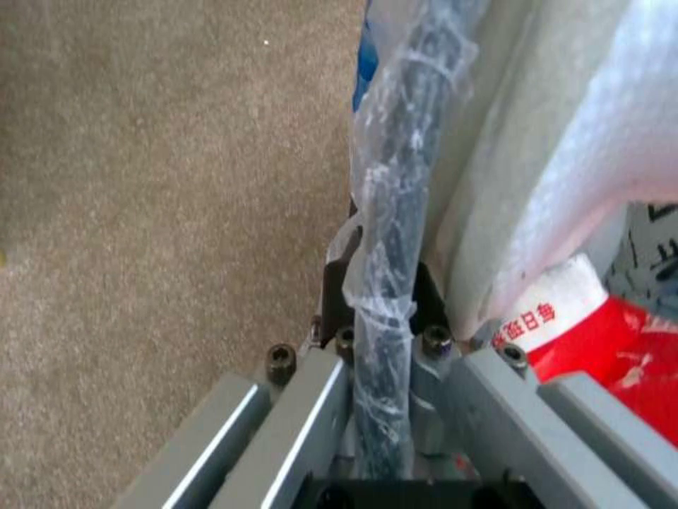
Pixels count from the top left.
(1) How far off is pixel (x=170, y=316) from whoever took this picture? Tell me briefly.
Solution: Approximately 30.4 cm.
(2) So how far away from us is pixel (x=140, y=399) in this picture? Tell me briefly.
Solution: Depth: 28.4 cm.
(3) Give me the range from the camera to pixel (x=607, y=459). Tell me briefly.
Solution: About 7.0 cm from the camera.
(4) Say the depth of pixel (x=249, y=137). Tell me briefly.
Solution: It's roughly 36.0 cm from the lens.
